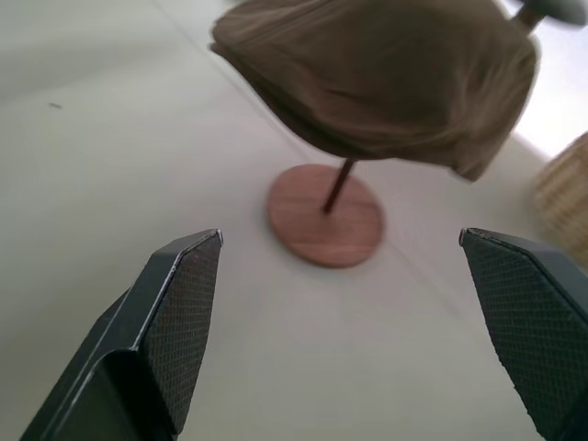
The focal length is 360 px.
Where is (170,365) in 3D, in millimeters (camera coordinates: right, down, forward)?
(-22, 27, 67)

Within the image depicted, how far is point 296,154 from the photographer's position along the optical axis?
0.47 meters

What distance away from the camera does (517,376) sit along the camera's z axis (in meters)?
0.08

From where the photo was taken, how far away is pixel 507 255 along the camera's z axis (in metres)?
0.08

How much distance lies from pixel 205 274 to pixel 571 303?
0.244 ft

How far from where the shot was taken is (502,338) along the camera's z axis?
0.08 m

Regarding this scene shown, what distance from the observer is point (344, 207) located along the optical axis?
16.68 inches

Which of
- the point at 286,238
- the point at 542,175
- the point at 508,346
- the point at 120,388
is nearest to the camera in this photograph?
the point at 120,388

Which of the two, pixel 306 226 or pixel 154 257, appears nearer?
pixel 154 257

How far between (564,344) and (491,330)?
25 mm

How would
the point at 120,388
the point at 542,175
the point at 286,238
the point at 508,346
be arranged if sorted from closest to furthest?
the point at 120,388, the point at 508,346, the point at 286,238, the point at 542,175

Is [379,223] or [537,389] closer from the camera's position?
[537,389]

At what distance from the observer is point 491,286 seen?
8.8cm

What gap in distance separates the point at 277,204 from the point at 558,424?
353mm

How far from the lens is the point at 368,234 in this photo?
40.9cm

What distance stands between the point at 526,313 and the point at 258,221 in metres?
0.34

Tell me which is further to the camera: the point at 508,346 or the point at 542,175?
the point at 542,175

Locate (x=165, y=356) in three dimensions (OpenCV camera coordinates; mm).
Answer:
(-22, 25, 65)

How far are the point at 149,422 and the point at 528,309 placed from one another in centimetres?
7.7

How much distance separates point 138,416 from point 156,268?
0.087ft

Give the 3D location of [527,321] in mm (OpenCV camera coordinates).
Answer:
(49, 21, 74)

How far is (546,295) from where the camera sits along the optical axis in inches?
2.68

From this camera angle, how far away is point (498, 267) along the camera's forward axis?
0.09m
